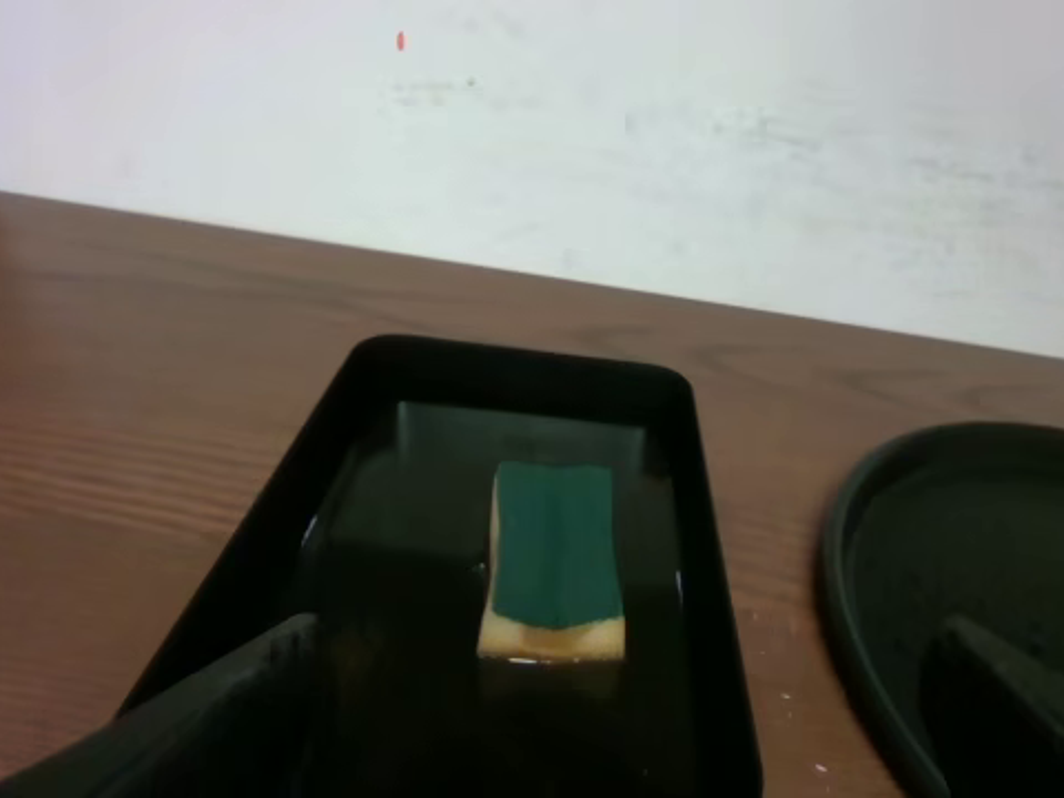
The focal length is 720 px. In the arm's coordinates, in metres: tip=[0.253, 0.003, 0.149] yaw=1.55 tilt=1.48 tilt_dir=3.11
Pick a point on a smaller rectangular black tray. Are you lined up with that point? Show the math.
Smaller rectangular black tray: pixel (355, 550)
Where the gripper would land if it went straight down: below the picture
Offset right in the picture: about -0.097 m
Offset up in the picture: about 0.169 m
Picture right, in the arm's axes = (cos(yaw), sin(yaw)) = (cos(1.55), sin(1.55)) = (0.021, 1.000)
Picture up, in the arm's axes = (-sin(yaw), cos(yaw)) = (-1.000, 0.021)
Move = offset right * picture right + offset up * picture up = -0.097 * (0.021, 1.000) + 0.169 * (-1.000, 0.021) = (-0.171, -0.093) m
New position = tip + move = (0.253, 0.003) + (-0.171, -0.093) = (0.082, -0.090) m
Distance to move = sqrt((-0.171)^2 + (-0.093)^2) = 0.195 m
Lined up (within 0.02 m)? 0.195 >= 0.02, so no
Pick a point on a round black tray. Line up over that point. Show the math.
Round black tray: pixel (1040, 530)
Where the gripper would land if it went straight down: below the picture
Offset right in the picture: about 0.251 m
Offset up in the picture: about 0.235 m
Picture right, in the arm's axes = (cos(yaw), sin(yaw)) = (cos(1.55), sin(1.55)) = (0.021, 1.000)
Picture up, in the arm's axes = (-sin(yaw), cos(yaw)) = (-1.000, 0.021)
Move = offset right * picture right + offset up * picture up = 0.251 * (0.021, 1.000) + 0.235 * (-1.000, 0.021) = (-0.230, 0.256) m
New position = tip + move = (0.253, 0.003) + (-0.230, 0.256) = (0.023, 0.259) m
Distance to move = sqrt((-0.230)^2 + 0.256^2) = 0.344 m
Already lined up (within 0.02 m)? 0.344 >= 0.02, so no
